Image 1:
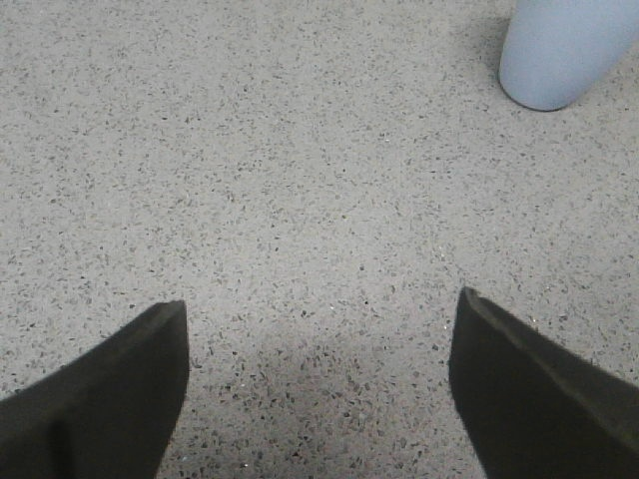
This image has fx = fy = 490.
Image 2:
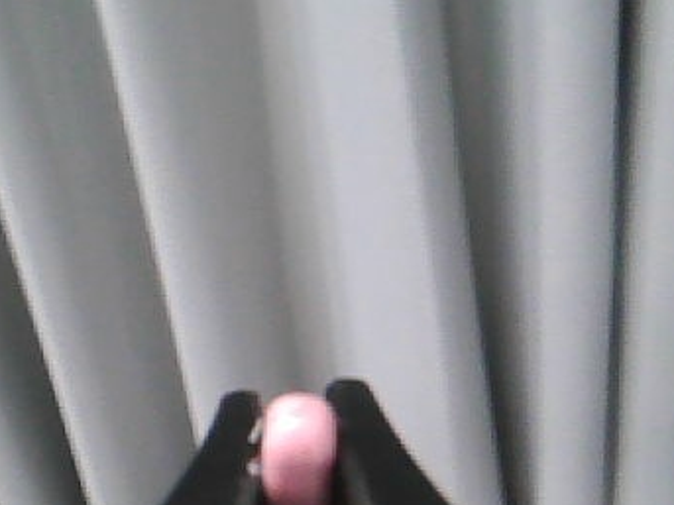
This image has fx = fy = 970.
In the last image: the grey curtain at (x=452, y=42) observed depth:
486 mm.
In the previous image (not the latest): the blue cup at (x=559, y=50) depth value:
282 mm.
